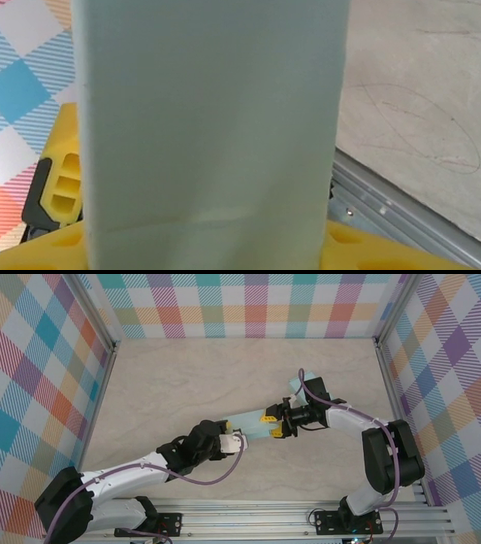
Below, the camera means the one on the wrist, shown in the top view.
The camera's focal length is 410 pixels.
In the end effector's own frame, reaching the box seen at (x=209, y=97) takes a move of 0 millimetres right, 42 millimetres up and 11 millimetres back.
